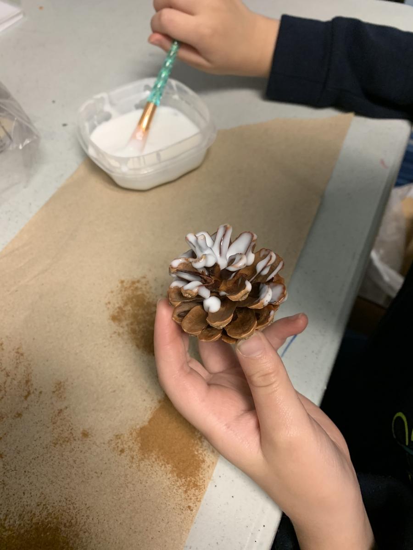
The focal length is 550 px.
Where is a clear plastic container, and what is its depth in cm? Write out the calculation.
Location: (156, 159)
Edge pixels: (77, 129), (214, 138)
Size in the image = sqrt((214 - 77)**2 + (138 - 129)**2) = 137 px
Actual size ~ 11.0 cm
Distance from the camera = focal length * actual size / size in the image = 550 * 11.0 / 137 = 44.2 cm
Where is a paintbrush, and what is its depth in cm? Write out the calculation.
Location: (154, 97)
Edge pixels: (137, 145), (176, 41)
Size in the image = sqrt((176 - 137)**2 + (145 - 41)**2) = 111 px
Actual size ~ 9.2 cm
Distance from the camera = focal length * actual size / size in the image = 550 * 9.2 / 111 = 45.6 cm
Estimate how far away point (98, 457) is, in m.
0.333
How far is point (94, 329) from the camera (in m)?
0.380
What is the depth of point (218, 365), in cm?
35.5
